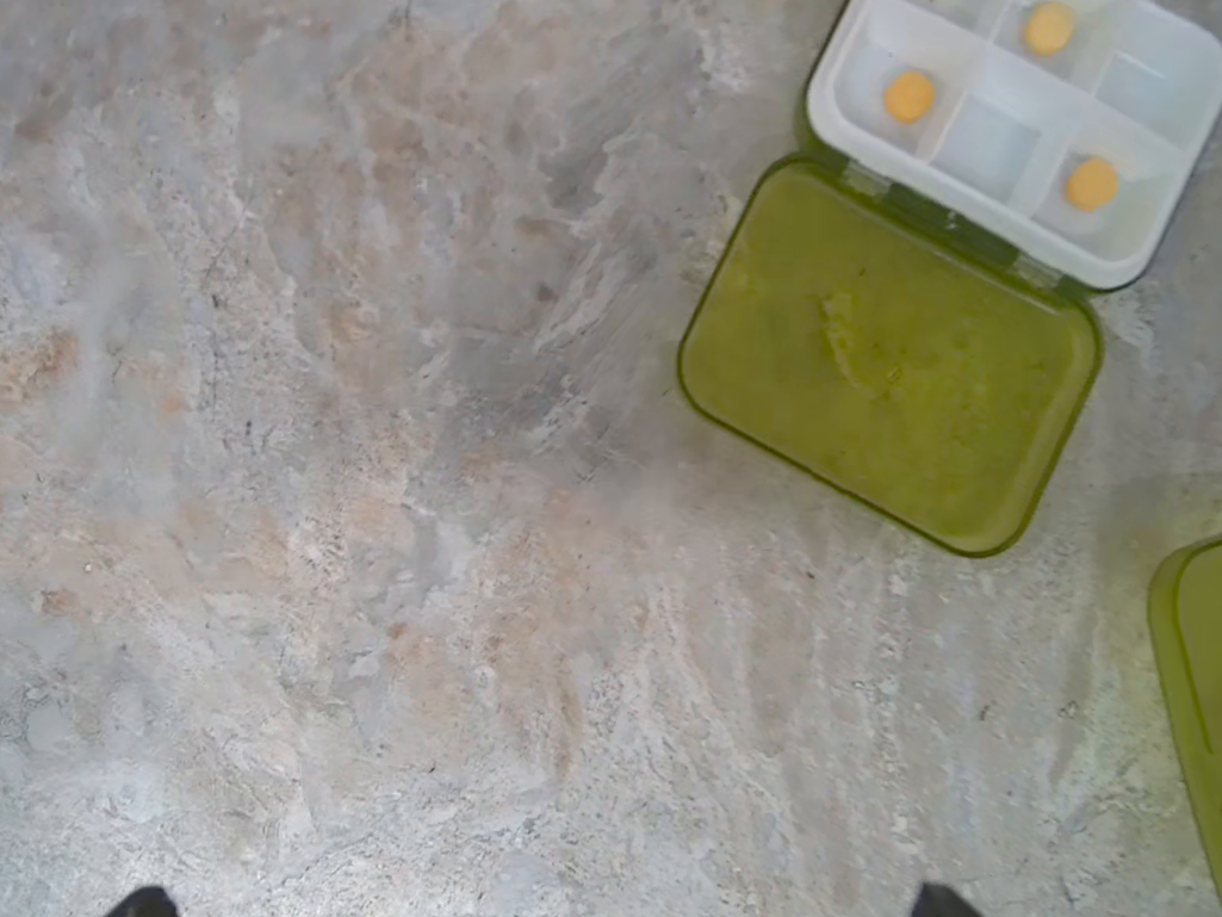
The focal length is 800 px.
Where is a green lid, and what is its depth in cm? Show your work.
Position in the image: (869, 353)
Edges: (723, 258), (1062, 444)
Apparent span = √((1062 - 723)² + (444 - 258)²) = 387 px
Physical span ≈ 10.3 cm
Depth = focal length · physical span / apparent span = 800 · 10.3 / 387 = 21.3 cm
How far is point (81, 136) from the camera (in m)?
0.22
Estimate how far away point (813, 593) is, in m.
0.22
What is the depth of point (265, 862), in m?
0.22
